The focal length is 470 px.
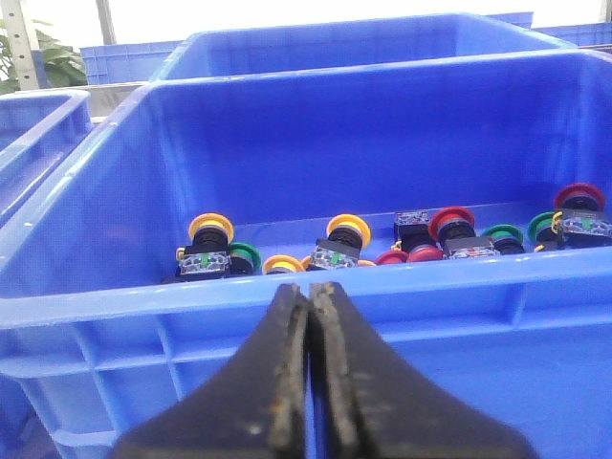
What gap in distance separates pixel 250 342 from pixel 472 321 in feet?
0.381

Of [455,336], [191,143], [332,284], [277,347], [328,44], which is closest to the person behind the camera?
[277,347]

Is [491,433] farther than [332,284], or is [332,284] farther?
[332,284]

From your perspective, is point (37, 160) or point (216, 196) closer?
point (37, 160)

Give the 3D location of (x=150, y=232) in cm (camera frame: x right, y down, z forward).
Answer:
(-12.7, 2.0, 38.3)

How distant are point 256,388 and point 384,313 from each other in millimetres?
112

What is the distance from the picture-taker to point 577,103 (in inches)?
17.86

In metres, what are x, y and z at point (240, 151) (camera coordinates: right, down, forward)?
(-0.066, -0.056, 0.464)

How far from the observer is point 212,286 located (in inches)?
6.64

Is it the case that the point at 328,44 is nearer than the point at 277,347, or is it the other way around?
the point at 277,347

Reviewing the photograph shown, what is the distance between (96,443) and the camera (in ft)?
0.644

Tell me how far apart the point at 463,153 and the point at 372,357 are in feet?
1.409

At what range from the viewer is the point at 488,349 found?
0.623ft

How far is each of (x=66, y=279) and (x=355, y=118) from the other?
11.77 inches

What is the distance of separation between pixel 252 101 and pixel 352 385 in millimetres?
389

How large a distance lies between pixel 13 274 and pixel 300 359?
0.160m

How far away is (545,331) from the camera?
18.6cm

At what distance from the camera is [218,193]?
1.595 feet

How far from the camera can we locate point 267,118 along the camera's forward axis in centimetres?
44.9

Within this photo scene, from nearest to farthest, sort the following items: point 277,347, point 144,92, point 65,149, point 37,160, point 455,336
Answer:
point 277,347
point 455,336
point 37,160
point 65,149
point 144,92

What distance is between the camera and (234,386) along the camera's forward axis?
7.7cm

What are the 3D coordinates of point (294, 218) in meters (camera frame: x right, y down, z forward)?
(-0.014, 0.011, 0.507)

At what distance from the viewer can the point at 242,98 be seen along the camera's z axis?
437 millimetres
